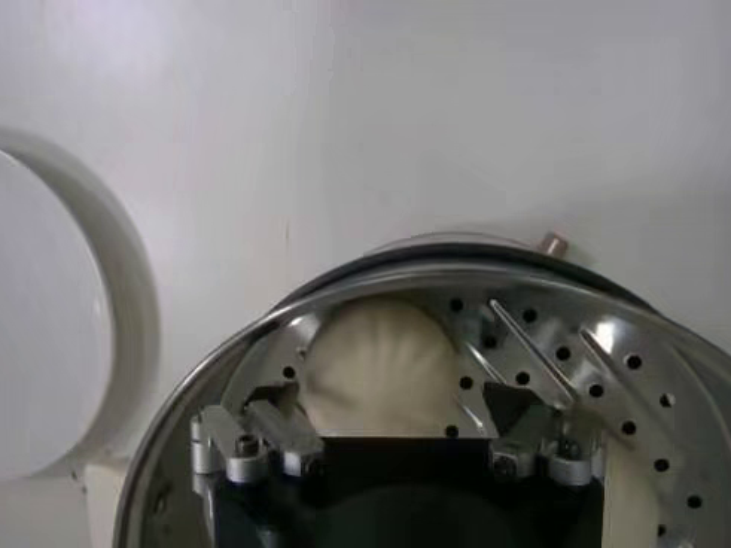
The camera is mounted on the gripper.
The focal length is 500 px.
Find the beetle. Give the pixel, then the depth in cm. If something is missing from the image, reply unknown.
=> unknown
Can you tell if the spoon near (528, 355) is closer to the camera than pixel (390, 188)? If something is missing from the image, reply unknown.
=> unknown
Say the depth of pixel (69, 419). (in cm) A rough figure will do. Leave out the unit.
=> 44
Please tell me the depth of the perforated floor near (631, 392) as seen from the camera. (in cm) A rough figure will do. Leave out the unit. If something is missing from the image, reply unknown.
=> 23
